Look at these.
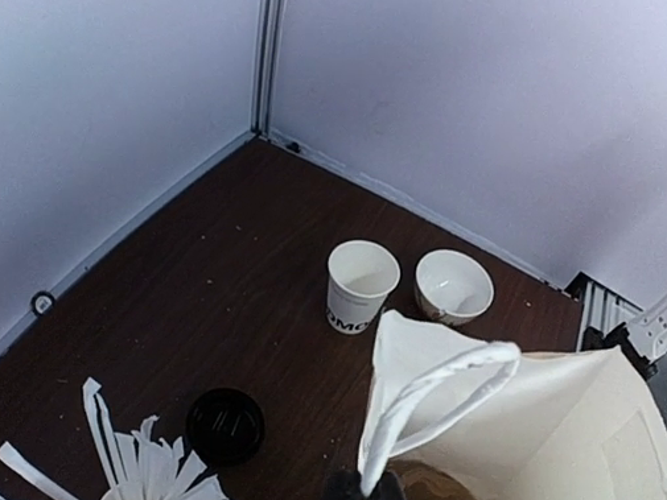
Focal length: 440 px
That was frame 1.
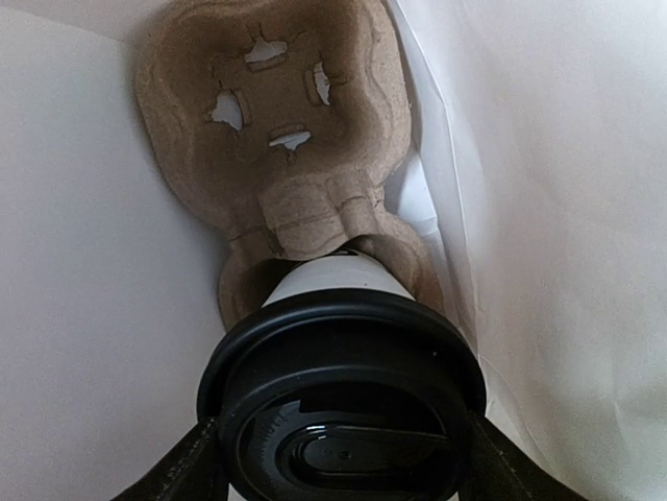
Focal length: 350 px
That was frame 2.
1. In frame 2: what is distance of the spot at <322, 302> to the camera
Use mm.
It's about 83 millimeters away.
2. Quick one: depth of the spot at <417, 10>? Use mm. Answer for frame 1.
Close to 613 millimeters.
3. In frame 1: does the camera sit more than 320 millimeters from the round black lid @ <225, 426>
yep
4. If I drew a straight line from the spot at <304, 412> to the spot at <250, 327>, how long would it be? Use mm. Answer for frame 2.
Approximately 24 millimeters.
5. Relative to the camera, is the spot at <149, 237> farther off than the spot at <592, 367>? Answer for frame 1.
yep
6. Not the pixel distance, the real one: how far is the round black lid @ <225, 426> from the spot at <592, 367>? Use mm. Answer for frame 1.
Estimated: 411 millimeters.
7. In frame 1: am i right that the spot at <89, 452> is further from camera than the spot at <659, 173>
nope
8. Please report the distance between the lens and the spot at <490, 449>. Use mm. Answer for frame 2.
The spot at <490, 449> sits about 68 millimeters away.
